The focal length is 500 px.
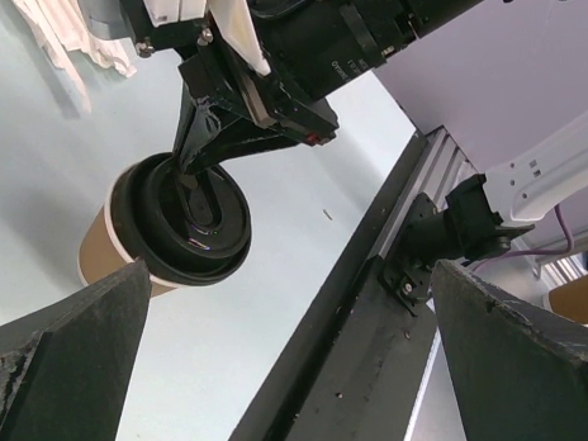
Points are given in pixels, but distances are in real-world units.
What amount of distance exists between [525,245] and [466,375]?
0.866 metres

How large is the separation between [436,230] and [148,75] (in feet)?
1.214

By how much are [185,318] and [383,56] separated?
265 mm

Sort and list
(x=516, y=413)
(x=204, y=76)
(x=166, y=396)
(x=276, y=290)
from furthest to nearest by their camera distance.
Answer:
(x=276, y=290) → (x=166, y=396) → (x=204, y=76) → (x=516, y=413)

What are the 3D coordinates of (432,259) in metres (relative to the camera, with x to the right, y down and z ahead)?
(0.172, 0.048, 0.613)

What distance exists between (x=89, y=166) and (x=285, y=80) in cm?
24.3

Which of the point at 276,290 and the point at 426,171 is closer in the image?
the point at 276,290

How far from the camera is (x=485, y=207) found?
21.19 inches

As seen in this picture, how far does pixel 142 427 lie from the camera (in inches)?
13.40

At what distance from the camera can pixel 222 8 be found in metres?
0.185

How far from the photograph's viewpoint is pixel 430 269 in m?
0.625

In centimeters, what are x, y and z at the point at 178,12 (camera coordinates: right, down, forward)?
(-3.8, -6.9, 16.2)

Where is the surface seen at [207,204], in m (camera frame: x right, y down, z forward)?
(-0.055, -0.010, 0.315)

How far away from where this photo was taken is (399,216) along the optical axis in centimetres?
65.5

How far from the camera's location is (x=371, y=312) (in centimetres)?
54.1

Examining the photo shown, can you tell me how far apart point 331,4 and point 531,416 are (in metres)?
0.172

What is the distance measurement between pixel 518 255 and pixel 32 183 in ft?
2.454

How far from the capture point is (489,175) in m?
0.540

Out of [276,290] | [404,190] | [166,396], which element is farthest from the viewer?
[404,190]

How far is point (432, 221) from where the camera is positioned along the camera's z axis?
61.3cm

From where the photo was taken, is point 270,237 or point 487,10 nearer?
point 270,237

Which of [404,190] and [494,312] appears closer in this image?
[494,312]

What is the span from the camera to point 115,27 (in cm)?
17.6
